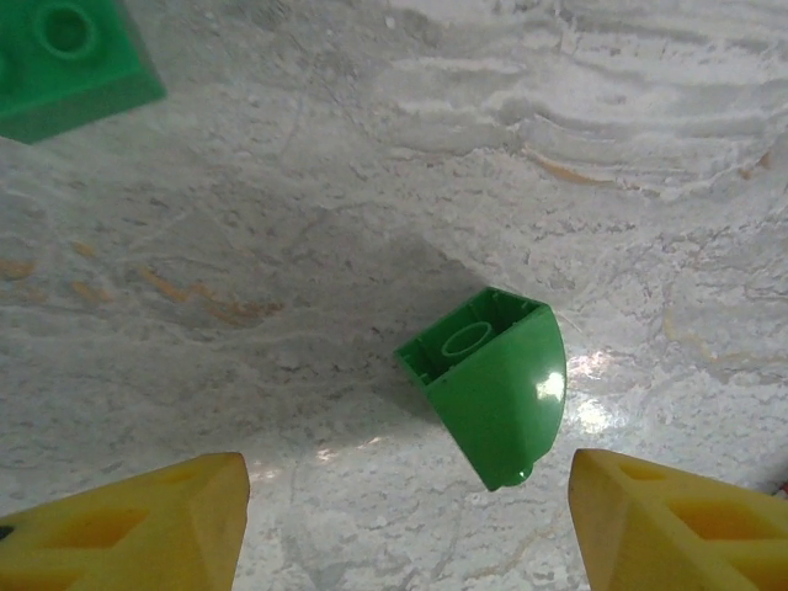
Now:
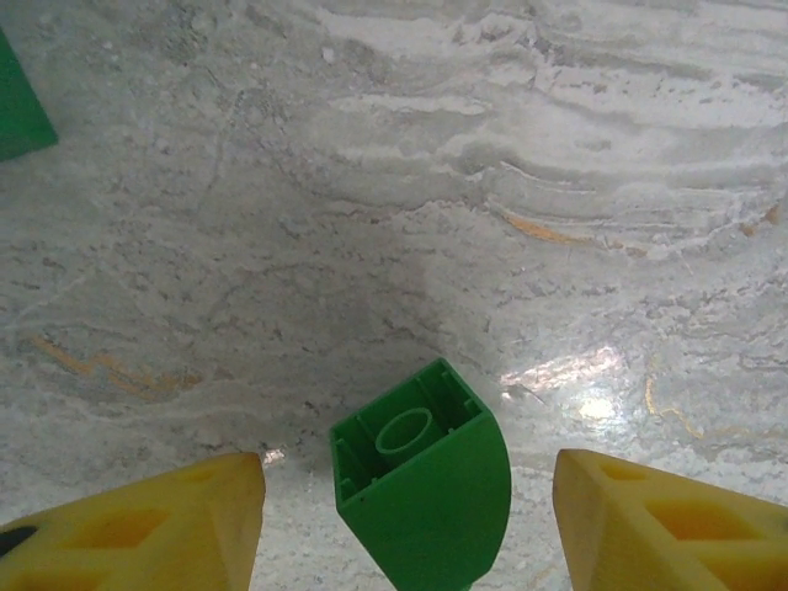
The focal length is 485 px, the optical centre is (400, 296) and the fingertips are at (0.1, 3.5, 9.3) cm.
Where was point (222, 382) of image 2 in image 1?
[300, 309]
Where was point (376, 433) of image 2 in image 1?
[441, 344]
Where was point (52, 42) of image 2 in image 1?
[163, 12]
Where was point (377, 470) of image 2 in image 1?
[449, 365]
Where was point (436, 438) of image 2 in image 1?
[499, 333]
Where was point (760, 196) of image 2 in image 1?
[754, 144]
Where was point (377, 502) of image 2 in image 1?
[456, 384]
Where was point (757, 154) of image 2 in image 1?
[749, 108]
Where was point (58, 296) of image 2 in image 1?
[161, 231]
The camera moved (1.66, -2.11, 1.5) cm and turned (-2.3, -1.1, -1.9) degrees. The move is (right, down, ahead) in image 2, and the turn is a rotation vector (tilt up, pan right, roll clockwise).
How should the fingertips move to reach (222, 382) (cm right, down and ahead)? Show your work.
Same point in image 1: (300, 309)
Lens distortion: small
Corrected for the turn = (300, 309) rotated by (2.3, 1.1, 1.9) degrees = (310, 286)
Parallax in y = 286 - 382 = -96 px
Pixels from centre = 286 - 296 = -10 px
Depth = (focal length * move down - pixels from centre * move ahead) / parallax = (485 * (-2.11) - (-10) * 1.5) / (-96) = (-1023.35 - (-15)) / (-96) = -1008.35 / (-96) = 10.5 cm
Right of the camera = (x - centre x) * depth / focal length = (222 - 400) * 10.5 / 485 = -3.9 cm
Down from the camera = (y - centre y) * depth / focal length = (382 - 296) * 10.5 / 485 = 1.9 cm
From the fingertips = (right, down, depth) - fingertips = (-3.9, 1.9, 10.5) - (0.1, 3.5, 9.3) = (-4.0, -1.6, 1.2) cm
Between the fingers? no
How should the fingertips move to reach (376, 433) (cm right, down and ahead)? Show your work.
Same point in image 1: (441, 344)
Lens distortion: small
Corrected for the turn = (441, 344) rotated by (2.3, 1.1, 1.9) degrees = (449, 326)
Parallax in y = 326 - 433 = -107 px
Pixels from centre = 326 - 296 = 30 px
Depth = (focal length * move down - pixels from centre * move ahead) / parallax = (485 * (-2.11) - 30 * 1.5) / (-107) = (-1023.35 - 45) / (-107) = -1068.35 / (-107) = 10.0 cm
Right of the camera = (x - centre x) * depth / focal length = (376 - 400) * 10.0 / 485 = -0.5 cm
Down from the camera = (y - centre y) * depth / focal length = (433 - 296) * 10.0 / 485 = 2.8 cm
From the fingertips = (right, down, depth) - fingertips = (-0.5, 2.8, 10.0) - (0.1, 3.5, 9.3) = (-0.6, -0.7, 0.7) cm
Between the fingers? maybe
